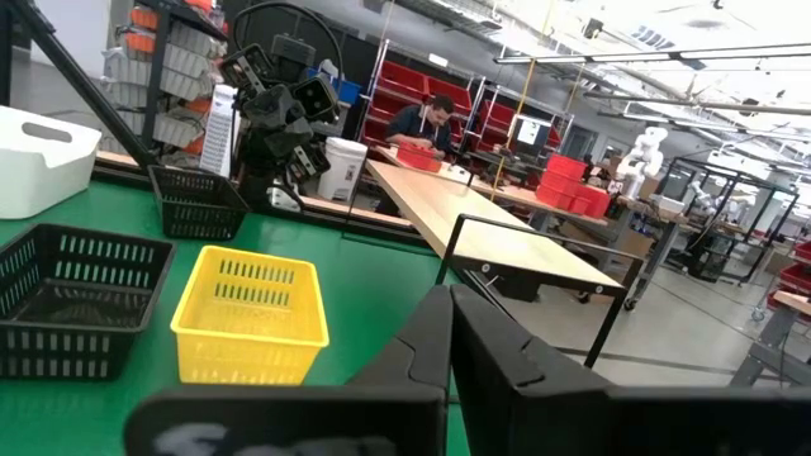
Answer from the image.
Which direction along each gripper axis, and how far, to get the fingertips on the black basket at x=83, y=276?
0.307 metres to the left; 0.116 metres down; 0.237 metres forward

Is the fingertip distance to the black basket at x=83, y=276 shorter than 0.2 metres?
No

